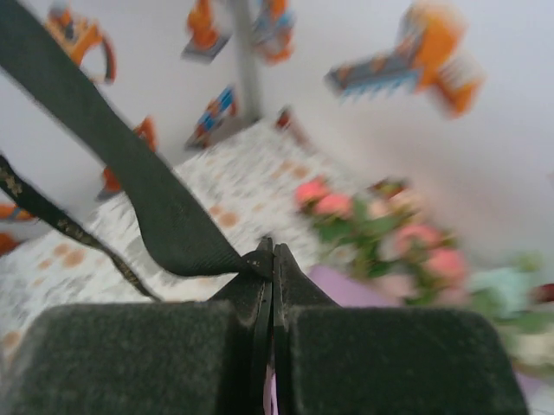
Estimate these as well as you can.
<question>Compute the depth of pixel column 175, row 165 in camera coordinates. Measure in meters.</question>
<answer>0.909 m.</answer>
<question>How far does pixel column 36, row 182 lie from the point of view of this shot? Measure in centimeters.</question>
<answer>70.0 cm.</answer>
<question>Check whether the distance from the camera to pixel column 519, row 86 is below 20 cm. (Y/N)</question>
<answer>N.</answer>
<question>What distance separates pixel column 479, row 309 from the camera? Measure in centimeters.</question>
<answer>50.2 cm.</answer>
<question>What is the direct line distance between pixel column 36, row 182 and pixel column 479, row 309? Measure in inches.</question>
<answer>33.5 in.</answer>
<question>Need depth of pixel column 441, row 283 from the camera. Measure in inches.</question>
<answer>21.4 in.</answer>
